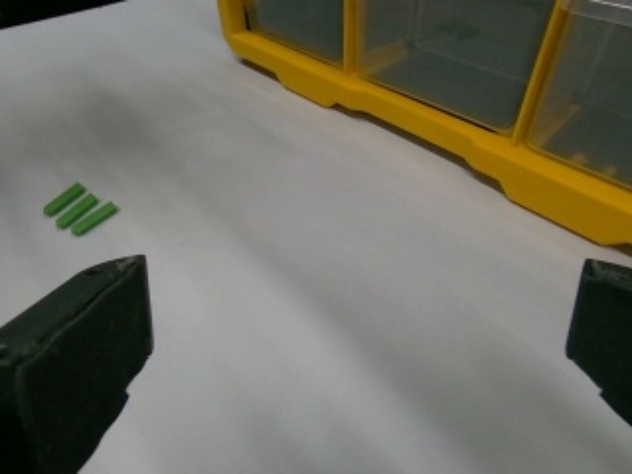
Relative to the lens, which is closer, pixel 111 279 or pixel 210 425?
pixel 111 279

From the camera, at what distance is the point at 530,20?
0.616 feet

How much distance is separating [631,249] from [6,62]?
0.509 metres

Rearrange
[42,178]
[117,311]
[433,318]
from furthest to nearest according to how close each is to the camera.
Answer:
[42,178], [433,318], [117,311]

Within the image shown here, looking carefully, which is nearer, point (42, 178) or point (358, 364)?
point (358, 364)

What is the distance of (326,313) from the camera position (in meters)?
0.183

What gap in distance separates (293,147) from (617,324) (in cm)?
21.8

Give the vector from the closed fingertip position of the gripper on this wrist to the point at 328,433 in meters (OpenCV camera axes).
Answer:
(-0.004, 0.061, 0.036)

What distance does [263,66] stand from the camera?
334 mm

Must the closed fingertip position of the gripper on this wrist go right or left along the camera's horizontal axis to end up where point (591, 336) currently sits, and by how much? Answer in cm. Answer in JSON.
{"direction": "right", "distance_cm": 4.6}

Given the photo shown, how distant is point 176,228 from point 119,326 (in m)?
0.158

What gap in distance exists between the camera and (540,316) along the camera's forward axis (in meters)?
0.174

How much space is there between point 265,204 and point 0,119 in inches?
9.48

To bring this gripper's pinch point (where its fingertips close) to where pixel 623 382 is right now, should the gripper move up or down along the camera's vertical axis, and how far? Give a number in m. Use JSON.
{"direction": "down", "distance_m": 0.021}

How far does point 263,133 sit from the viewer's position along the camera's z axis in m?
0.286

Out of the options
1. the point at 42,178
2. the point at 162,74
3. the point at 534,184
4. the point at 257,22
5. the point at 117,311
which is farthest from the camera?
the point at 162,74

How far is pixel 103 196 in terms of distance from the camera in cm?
25.0

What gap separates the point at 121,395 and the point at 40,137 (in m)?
0.294

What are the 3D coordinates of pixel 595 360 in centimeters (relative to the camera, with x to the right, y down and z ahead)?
(5.6, 2.5, 8.6)

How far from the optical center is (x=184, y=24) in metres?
0.443

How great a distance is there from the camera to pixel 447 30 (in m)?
0.221

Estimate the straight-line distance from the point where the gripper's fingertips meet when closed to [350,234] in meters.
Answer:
0.103

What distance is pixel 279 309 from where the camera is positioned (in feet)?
0.610

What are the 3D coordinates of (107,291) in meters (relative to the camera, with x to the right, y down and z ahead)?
(-0.035, 0.009, 0.072)

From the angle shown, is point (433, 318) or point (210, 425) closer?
point (210, 425)

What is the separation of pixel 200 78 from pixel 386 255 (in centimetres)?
24.1

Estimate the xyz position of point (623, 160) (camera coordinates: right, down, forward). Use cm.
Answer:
(13.6, -3.4, 18.9)
